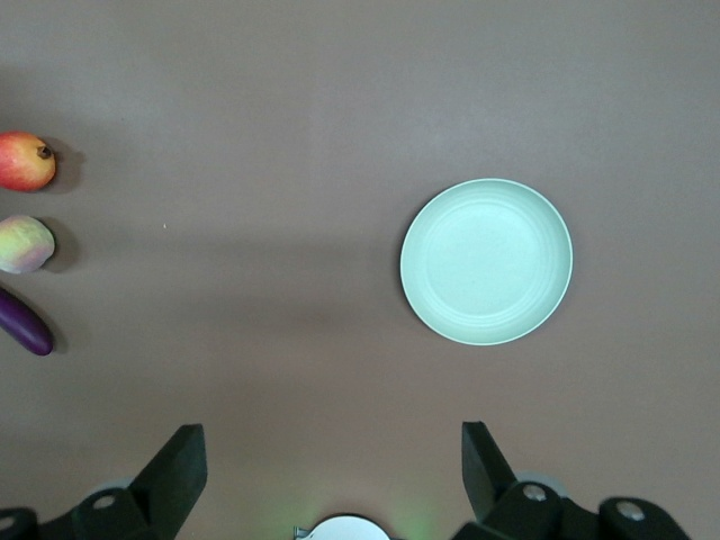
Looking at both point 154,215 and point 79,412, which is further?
point 79,412

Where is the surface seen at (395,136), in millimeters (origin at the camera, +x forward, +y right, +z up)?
(574, 43, 178)

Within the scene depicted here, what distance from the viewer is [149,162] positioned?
0.603 m

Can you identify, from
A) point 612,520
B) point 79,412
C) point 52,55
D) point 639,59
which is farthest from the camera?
point 79,412

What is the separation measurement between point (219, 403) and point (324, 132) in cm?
43.5

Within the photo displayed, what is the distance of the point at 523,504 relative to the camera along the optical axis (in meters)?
0.099

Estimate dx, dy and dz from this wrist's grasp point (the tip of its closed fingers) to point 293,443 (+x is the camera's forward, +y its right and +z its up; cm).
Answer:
(51.4, -9.8, -20.9)

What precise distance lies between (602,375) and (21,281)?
870mm

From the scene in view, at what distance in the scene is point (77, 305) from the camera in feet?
2.145

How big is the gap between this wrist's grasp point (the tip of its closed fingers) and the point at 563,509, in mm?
86

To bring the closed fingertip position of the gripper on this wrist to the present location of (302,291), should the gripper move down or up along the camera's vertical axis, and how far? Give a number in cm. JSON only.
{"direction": "up", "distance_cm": 3.1}

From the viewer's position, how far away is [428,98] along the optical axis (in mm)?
561

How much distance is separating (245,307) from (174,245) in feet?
0.442

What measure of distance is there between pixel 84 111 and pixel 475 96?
0.529m

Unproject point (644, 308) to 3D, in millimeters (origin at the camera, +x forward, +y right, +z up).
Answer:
(597, 389, -51)

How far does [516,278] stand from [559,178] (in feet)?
0.470

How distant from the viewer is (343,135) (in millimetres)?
578

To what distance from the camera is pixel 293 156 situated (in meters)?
0.588

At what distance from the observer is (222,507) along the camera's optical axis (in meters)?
0.712

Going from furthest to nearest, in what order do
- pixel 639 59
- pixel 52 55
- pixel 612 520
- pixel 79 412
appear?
pixel 79 412, pixel 52 55, pixel 639 59, pixel 612 520

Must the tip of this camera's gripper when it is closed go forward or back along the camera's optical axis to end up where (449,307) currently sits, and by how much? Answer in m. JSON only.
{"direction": "forward", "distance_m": 0.446}

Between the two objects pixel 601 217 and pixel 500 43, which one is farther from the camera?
pixel 601 217

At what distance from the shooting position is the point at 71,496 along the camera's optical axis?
72.6cm

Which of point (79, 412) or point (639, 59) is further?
point (79, 412)

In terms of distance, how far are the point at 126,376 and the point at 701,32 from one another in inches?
35.95

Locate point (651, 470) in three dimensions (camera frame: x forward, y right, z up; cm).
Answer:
(64.5, 43.3, -29.8)

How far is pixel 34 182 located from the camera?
581mm
